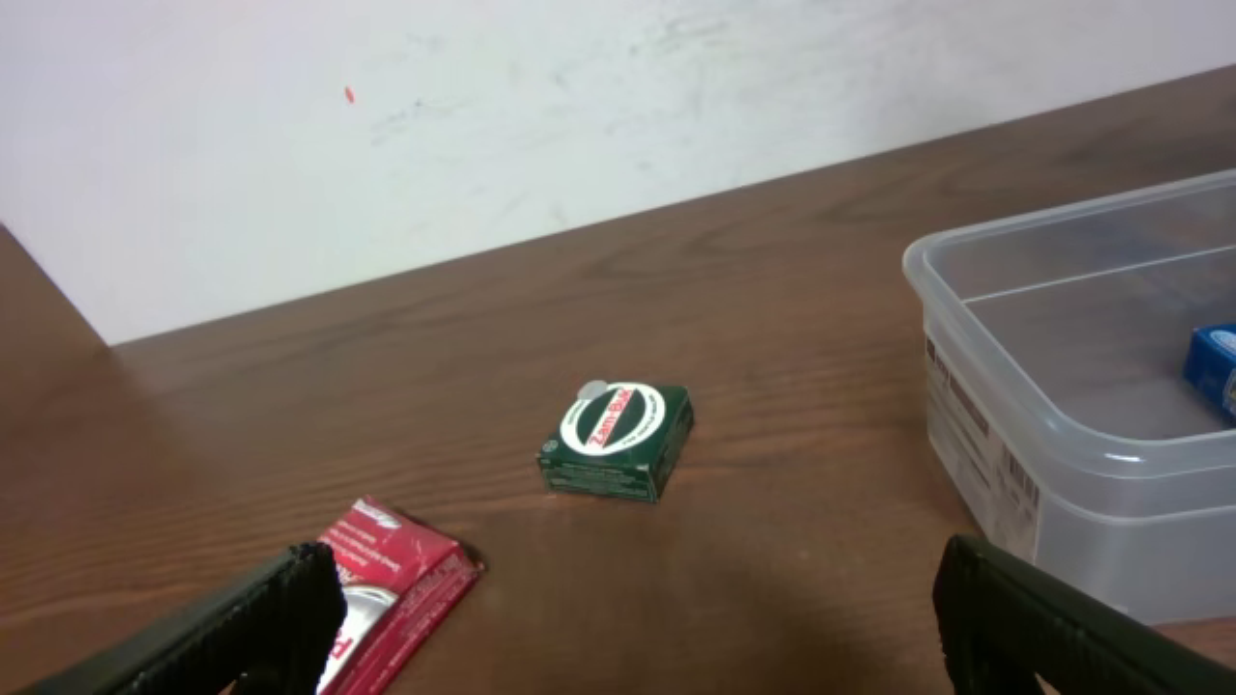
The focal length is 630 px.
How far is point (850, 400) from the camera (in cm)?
33.6
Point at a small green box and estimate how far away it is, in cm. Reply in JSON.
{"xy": [611, 450], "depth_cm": 31.1}
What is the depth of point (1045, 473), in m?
0.178
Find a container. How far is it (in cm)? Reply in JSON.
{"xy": [1070, 290], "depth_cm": 27.0}
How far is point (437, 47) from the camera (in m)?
0.520
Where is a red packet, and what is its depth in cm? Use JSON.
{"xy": [410, 572], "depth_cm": 26.9}
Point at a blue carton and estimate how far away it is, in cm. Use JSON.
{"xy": [1207, 358], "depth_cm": 26.2}
